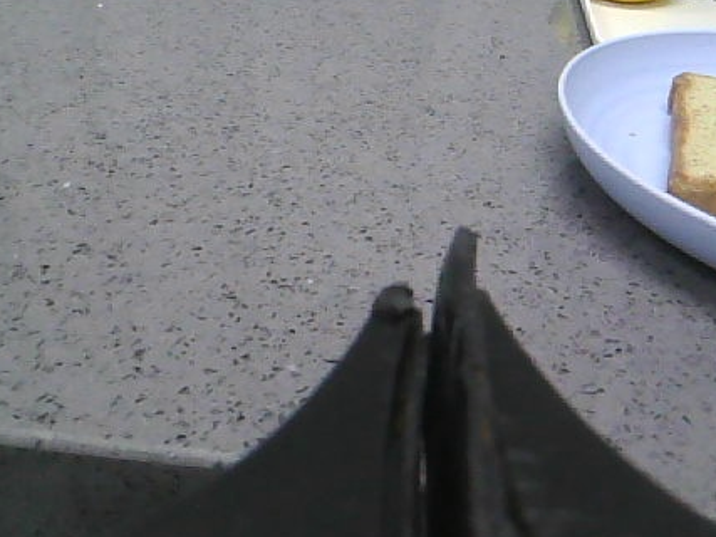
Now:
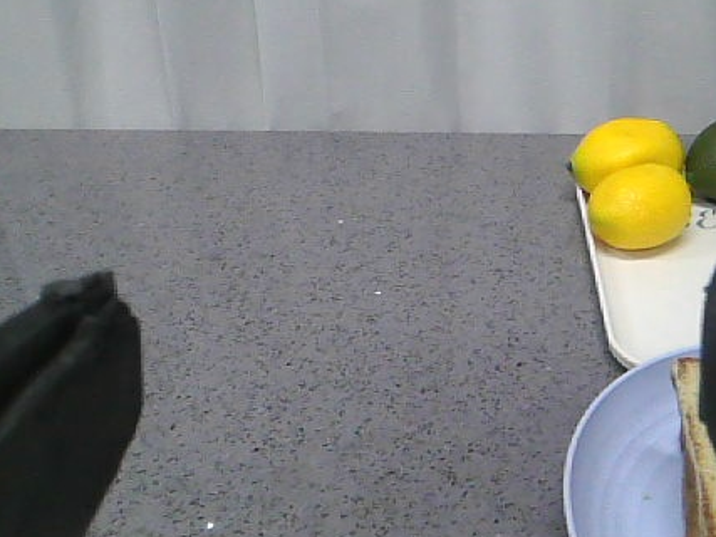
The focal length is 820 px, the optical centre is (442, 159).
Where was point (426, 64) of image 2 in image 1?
out of view
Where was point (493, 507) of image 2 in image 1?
[472, 131]
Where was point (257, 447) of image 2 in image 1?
[230, 74]
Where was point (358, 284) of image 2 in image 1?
out of view
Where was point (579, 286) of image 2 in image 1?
[566, 20]
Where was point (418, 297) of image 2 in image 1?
[401, 10]
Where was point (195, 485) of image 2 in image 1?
[163, 88]
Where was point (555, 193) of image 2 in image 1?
out of view
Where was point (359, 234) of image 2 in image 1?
out of view
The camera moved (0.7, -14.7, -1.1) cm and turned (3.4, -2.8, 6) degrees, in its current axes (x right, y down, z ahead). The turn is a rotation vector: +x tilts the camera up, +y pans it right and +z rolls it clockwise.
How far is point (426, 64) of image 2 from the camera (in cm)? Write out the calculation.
Same point in image 1: out of view, so can't triangulate
Estimated depth: about 75.5 cm
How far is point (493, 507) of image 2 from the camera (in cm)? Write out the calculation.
Same point in image 1: (472, 131)
Lens distortion: small
Corrected for the turn = (472, 131) rotated by (-3.4, 2.8, -6) degrees = (512, 174)
Disparity in y = 174 - 507 = -333 px
Pixels from centre = 174 - 159 = 15 px
Depth = (focal length * move down - pixels from centre * move ahead) / disparity = (820 * (-14.7) - 15 * (-1.1)) / (-333) = (-12054 - (-16.5)) / (-333) = -12037.5 / (-333) = 36.1 cm
